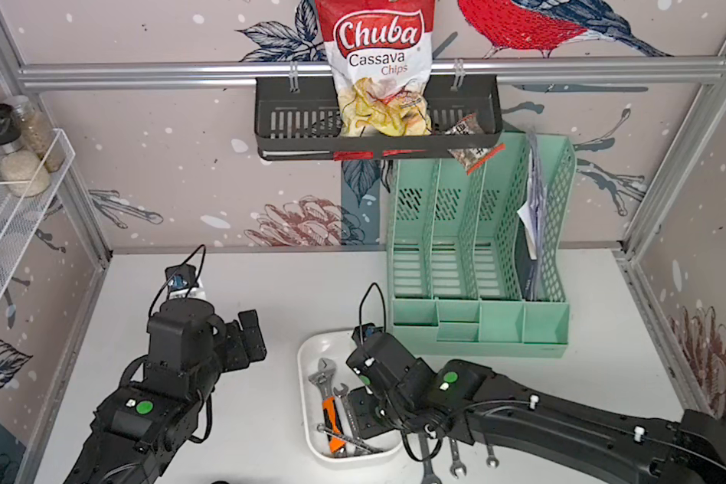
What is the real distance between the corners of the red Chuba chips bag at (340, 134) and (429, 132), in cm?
14.4
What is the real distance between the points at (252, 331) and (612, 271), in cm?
86.4
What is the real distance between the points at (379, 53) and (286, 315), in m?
0.504
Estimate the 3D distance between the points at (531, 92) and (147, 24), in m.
0.680
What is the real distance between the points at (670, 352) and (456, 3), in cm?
77.3
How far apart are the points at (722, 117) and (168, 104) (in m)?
1.001
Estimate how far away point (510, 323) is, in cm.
105.8
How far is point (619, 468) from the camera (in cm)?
47.8
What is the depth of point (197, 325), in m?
0.574
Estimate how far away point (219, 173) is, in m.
1.145
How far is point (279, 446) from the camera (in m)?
0.941
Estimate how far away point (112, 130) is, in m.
1.074
